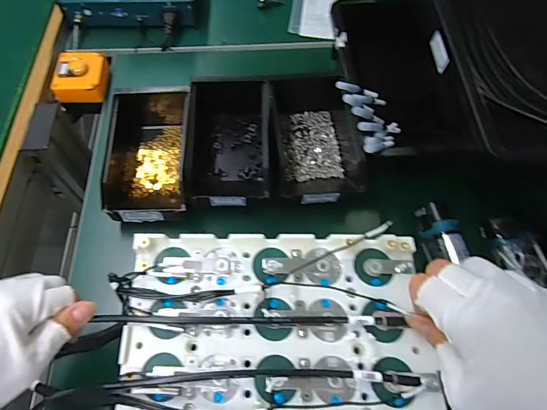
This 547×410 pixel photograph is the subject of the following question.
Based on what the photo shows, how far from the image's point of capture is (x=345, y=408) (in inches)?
11.42

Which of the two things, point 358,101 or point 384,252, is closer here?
point 384,252

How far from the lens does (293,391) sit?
11.45 inches

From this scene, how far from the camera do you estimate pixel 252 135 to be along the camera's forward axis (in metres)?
0.547

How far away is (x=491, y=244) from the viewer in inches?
19.25

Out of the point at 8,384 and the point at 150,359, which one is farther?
the point at 150,359

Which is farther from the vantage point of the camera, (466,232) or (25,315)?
(466,232)

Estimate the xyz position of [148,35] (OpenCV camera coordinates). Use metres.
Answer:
(-0.226, -0.304, 0.640)

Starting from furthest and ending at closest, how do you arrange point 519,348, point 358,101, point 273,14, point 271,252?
point 273,14
point 358,101
point 271,252
point 519,348

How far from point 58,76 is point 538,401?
637 millimetres

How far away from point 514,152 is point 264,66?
1.197 ft

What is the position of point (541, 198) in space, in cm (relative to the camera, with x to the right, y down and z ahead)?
(30.9, -1.0, 49.0)

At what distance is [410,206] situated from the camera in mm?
518

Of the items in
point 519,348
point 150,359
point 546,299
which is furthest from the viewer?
point 150,359

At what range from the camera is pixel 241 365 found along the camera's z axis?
0.296 m

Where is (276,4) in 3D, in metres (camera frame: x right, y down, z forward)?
(0.004, -0.370, 0.682)

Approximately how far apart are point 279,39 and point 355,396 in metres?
0.549

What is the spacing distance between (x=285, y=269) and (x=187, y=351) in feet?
0.332

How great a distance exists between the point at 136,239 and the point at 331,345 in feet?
0.578

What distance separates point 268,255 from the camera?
1.093 ft

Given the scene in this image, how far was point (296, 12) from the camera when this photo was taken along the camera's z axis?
0.678m

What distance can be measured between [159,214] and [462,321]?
1.107 feet

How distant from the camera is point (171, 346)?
29.6cm
